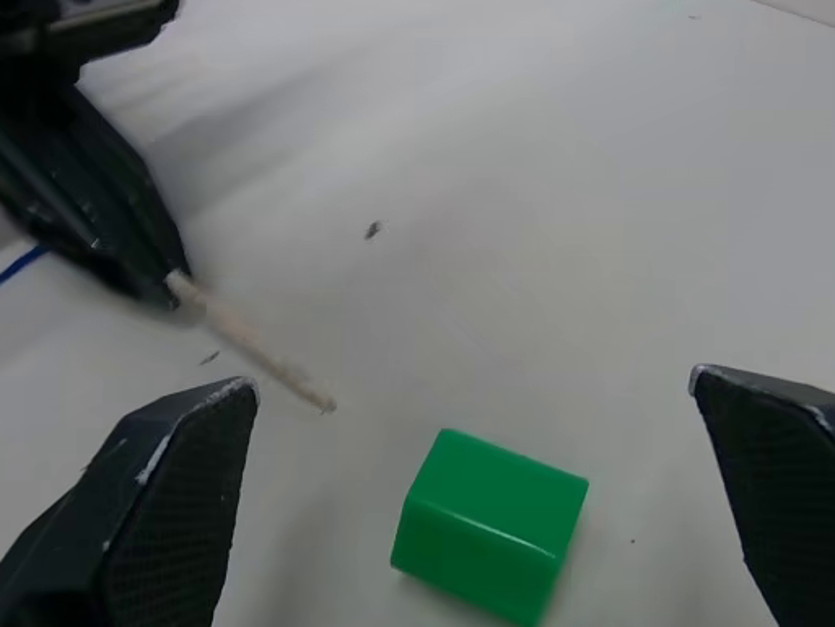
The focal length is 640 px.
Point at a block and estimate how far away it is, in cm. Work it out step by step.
Location: (489, 523)
Opposite edges: (406, 499), (565, 559)
Apparent size = √((565 − 406)² + (559 − 499)²) = 170 px
Real size ≈ 2.9 cm
Distance = focal length × real size ÷ apparent size = 640 × 2.9 ÷ 170 = 10.9 cm
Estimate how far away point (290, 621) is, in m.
0.118
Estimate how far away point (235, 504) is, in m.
0.093
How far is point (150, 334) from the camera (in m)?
0.168
